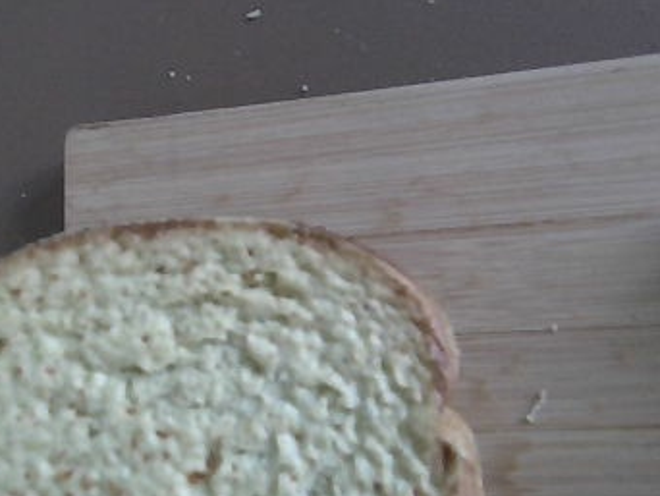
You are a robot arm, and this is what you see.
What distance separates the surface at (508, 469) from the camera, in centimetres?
From the viewpoint of this photo, the surface at (508, 469) is 20.5 centimetres away.
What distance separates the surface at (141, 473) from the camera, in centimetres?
From the viewpoint of this photo, the surface at (141, 473) is 14.3 centimetres away.
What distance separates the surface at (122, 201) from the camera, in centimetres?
From the viewpoint of this photo, the surface at (122, 201) is 23.8 centimetres away.
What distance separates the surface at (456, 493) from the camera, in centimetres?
From the viewpoint of this photo, the surface at (456, 493) is 13.7 centimetres away.
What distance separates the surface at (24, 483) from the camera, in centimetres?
From the viewpoint of this photo, the surface at (24, 483) is 14.6 centimetres away.
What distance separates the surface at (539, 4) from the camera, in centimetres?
From the viewpoint of this photo, the surface at (539, 4) is 24.5 centimetres away.
